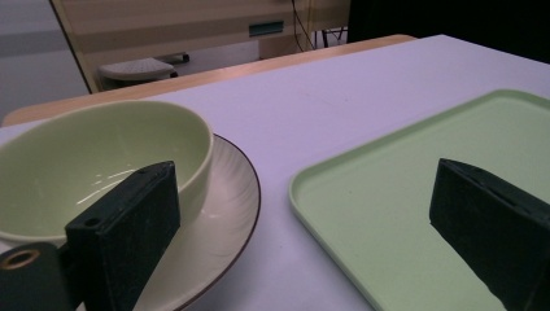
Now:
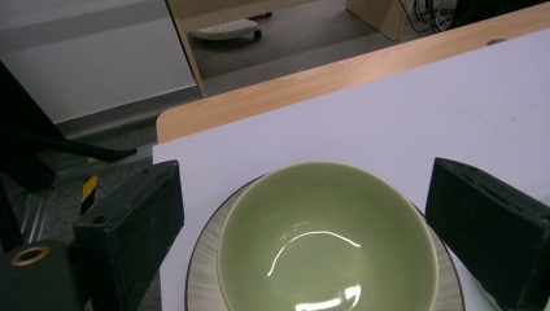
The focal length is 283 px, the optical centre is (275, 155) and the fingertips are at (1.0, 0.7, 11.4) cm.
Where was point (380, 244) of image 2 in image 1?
[180, 163]
